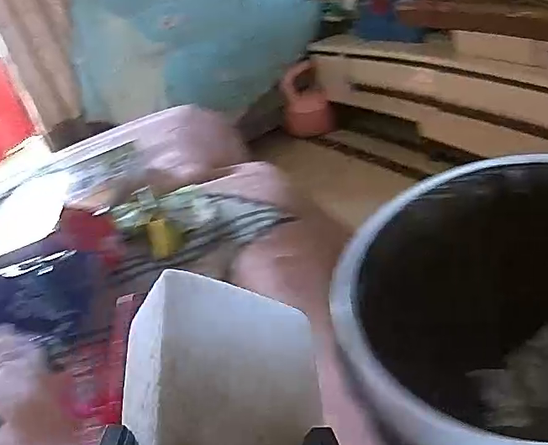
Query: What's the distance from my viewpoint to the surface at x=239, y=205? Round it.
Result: 15 inches
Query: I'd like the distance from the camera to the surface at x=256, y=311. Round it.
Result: 5 inches
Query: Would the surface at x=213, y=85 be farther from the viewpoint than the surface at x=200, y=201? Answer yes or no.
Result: Yes
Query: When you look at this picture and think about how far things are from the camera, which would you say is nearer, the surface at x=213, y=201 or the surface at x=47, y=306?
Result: The surface at x=47, y=306
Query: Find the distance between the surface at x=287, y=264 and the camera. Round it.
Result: 12 inches
